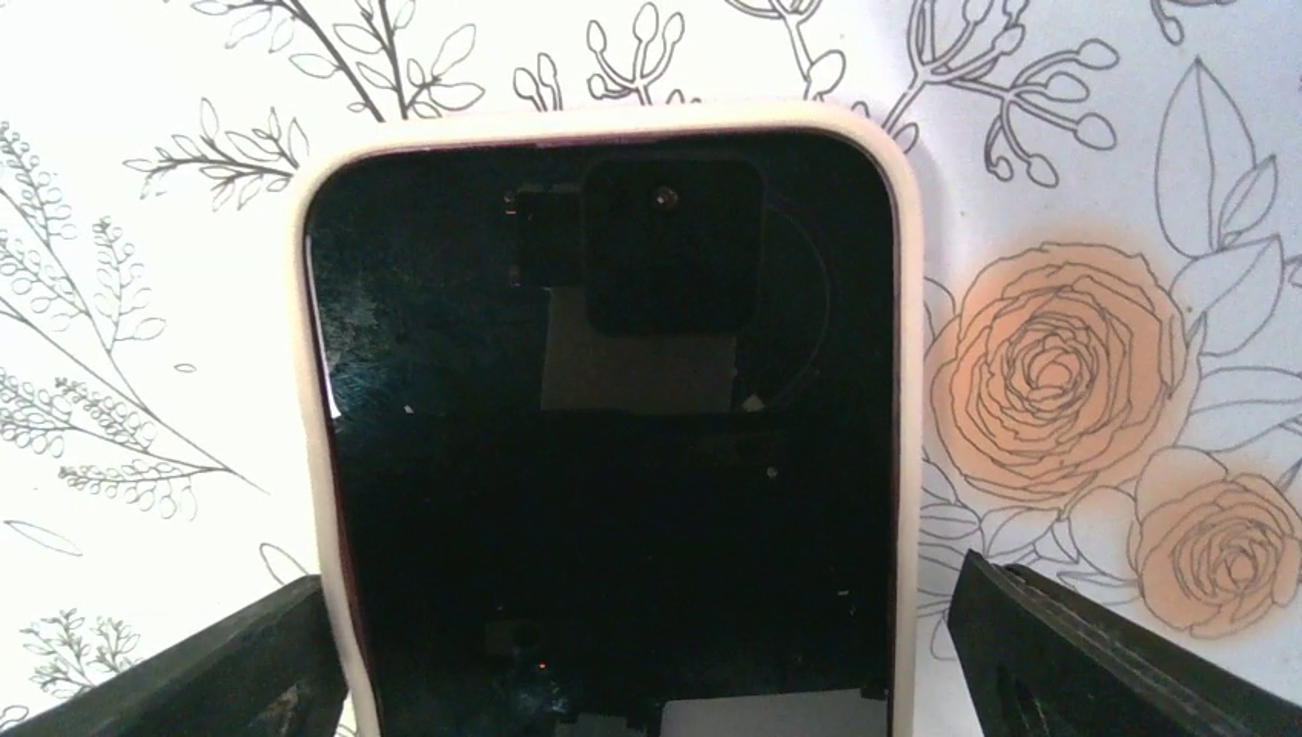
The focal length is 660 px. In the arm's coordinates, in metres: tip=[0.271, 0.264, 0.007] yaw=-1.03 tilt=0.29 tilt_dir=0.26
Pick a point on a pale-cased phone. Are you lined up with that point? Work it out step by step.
Pale-cased phone: pixel (599, 430)
Where the gripper would land: (667, 609)
Offset right in the image ≈ -0.009 m
Offset up in the image ≈ 0.028 m
Image right, in the arm's axes = (cos(yaw), sin(yaw)) = (cos(-1.03), sin(-1.03)) = (0.515, -0.857)
Image up, in the arm's axes = (-sin(yaw), cos(yaw)) = (0.857, 0.515)
Move = offset right * image right + offset up * image up = -0.009 * (0.515, -0.857) + 0.028 * (0.857, 0.515) = (0.019, 0.022) m
New position = tip + move = (0.271, 0.264) + (0.019, 0.022) = (0.290, 0.286) m
Distance to move = sqrt(0.019^2 + 0.022^2) = 0.029 m
Lined up (within 0.02 m)? 0.029 >= 0.02, so no
